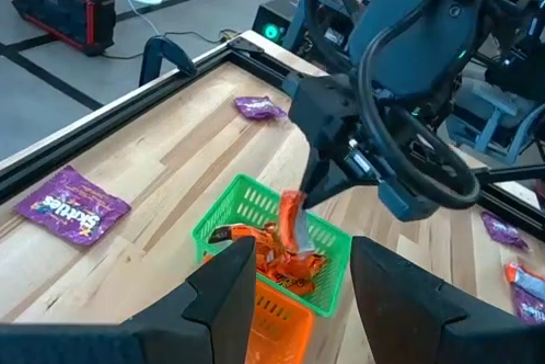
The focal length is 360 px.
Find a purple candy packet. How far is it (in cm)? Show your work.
Location: (503, 232)
Opposite edges: (482, 220), (527, 247)
Size in the image = √((527 − 482)² + (247 − 220)²) = 52 px
Physical size ≈ 9.4 cm
Depth = focal length × physical size / size in the image = 360 × 9.4 / 52 = 65.1 cm
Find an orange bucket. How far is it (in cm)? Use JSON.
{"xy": [281, 321], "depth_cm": 33.2}
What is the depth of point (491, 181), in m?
0.648
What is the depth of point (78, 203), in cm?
36.4
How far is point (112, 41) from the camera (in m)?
2.041
